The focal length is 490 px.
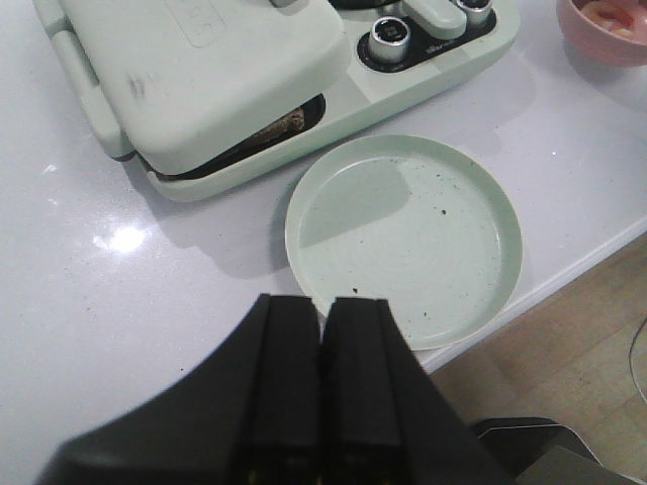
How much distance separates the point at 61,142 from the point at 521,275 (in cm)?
39.9

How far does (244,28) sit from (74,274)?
0.225 m

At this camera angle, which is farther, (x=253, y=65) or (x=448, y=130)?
(x=448, y=130)

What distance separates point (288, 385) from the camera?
0.083 meters

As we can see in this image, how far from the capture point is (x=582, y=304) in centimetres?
123.8

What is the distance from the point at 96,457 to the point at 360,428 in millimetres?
35

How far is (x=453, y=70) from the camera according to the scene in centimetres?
41.5

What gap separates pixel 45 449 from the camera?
328mm

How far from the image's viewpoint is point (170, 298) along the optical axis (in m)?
0.378

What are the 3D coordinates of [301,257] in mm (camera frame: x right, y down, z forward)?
(-18, 29, 390)

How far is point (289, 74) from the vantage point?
32.5 centimetres

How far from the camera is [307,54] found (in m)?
0.325

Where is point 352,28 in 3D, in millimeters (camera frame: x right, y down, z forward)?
(24, -165, 430)

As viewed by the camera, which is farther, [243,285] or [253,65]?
[243,285]

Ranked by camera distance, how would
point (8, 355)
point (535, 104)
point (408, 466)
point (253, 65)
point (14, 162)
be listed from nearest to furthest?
point (408, 466), point (253, 65), point (8, 355), point (14, 162), point (535, 104)

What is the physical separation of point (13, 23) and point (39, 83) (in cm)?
9.0

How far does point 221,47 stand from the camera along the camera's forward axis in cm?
33.4

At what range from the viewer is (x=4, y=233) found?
39.7 cm

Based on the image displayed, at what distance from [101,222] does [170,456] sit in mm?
379

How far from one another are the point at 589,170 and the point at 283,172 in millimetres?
270

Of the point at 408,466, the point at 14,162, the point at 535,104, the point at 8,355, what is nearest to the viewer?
the point at 408,466

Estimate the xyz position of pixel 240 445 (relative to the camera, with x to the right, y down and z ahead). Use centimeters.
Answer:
(-1.1, 3.0, 6.7)

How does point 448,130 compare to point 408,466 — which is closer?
point 408,466
